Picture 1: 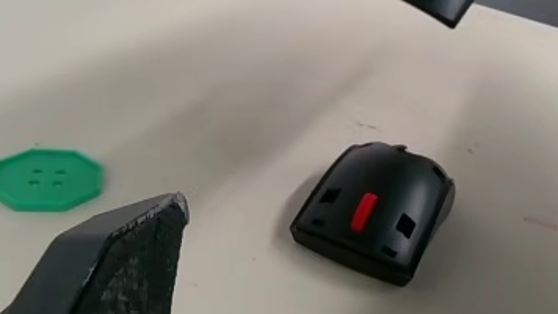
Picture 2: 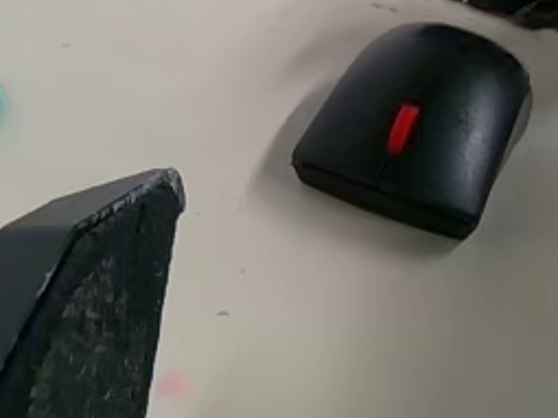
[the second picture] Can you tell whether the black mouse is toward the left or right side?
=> right
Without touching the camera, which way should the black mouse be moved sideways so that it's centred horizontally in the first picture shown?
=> left
